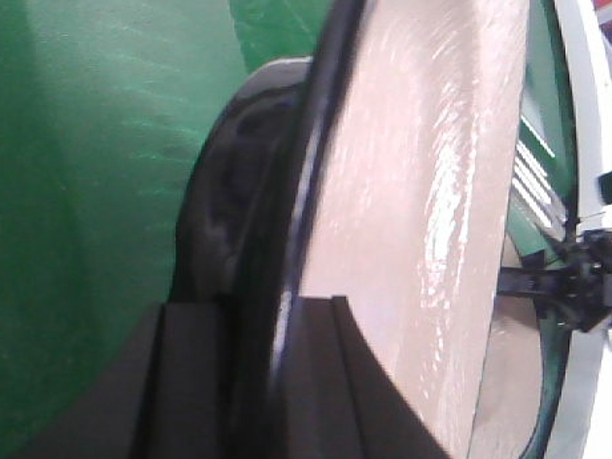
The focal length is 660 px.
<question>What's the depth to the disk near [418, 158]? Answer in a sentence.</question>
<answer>The disk near [418, 158] has a depth from the camera of 0.221 m.</answer>
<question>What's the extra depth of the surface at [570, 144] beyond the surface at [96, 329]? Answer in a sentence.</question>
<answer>The distance from the camera to the surface at [570, 144] exceeds that to the surface at [96, 329] by 0.598 m.</answer>
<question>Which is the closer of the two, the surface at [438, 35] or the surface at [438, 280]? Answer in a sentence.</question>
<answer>The surface at [438, 35] and the surface at [438, 280] differ in depth, and the closer of them is the surface at [438, 35].</answer>
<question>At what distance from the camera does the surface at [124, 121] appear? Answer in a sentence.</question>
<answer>The picture puts the surface at [124, 121] at a depth of 0.344 m.</answer>
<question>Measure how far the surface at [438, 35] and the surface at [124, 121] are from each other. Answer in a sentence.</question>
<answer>In the real scene, the surface at [438, 35] and the surface at [124, 121] are separated by 0.201 m, point to point.</answer>
